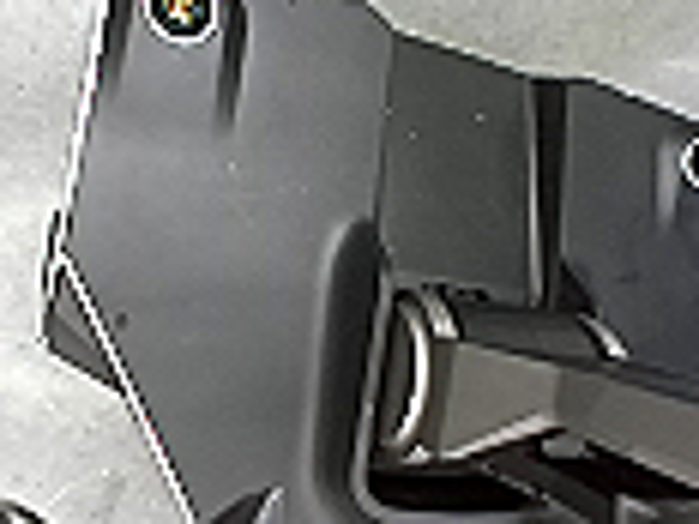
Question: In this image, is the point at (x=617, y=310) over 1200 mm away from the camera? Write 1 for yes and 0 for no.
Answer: 0

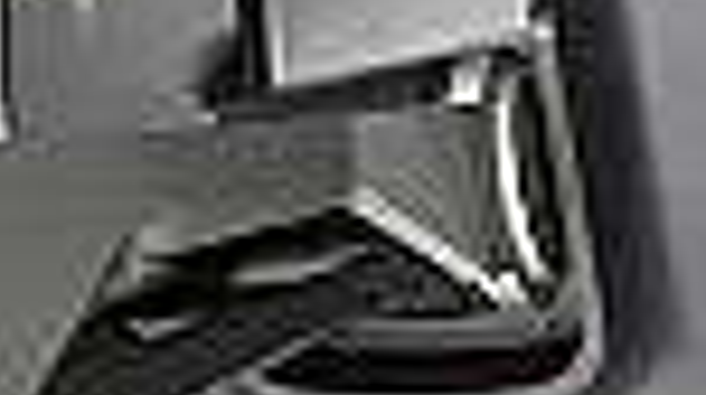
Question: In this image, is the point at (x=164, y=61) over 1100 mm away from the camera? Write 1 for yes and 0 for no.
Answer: 0

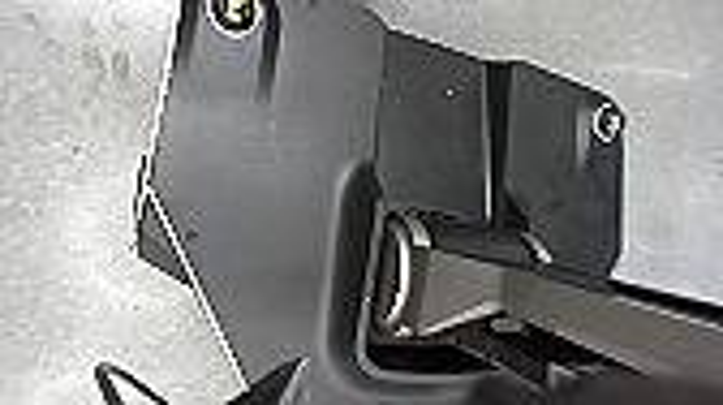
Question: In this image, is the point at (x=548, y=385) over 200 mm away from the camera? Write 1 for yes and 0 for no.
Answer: 1

